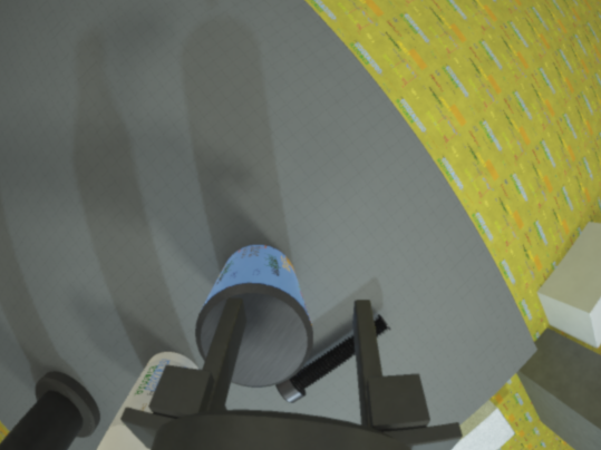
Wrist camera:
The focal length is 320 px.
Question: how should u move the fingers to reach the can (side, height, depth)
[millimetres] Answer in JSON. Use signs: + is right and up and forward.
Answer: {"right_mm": -17, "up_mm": -15, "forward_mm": 11}

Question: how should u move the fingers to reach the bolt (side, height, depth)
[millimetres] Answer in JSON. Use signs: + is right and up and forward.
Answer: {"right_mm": 11, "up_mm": -144, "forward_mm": 76}

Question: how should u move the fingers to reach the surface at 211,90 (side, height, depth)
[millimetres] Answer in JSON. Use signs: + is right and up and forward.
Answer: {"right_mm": -89, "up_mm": 89, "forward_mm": 170}

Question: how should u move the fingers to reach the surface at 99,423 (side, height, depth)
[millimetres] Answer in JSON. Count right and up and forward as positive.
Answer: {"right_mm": -258, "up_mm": -238, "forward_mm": 12}

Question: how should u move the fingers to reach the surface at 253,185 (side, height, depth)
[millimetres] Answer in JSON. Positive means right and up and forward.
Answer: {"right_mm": -50, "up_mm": 7, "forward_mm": 146}

